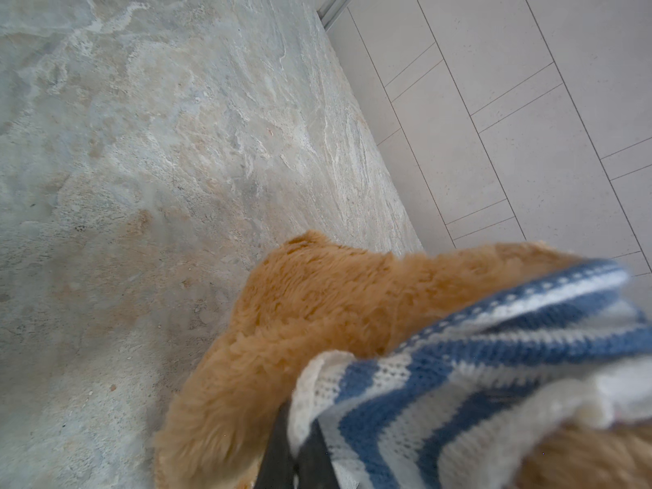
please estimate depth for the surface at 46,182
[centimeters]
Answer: 17.4 centimeters
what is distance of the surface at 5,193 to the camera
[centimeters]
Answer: 15.6 centimeters
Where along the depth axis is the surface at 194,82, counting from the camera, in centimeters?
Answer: 30.8 centimeters
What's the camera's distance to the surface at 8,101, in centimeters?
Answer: 17.3 centimeters
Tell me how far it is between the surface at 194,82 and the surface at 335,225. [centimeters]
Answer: 24.7 centimeters
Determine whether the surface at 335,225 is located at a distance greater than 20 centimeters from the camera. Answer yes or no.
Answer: yes
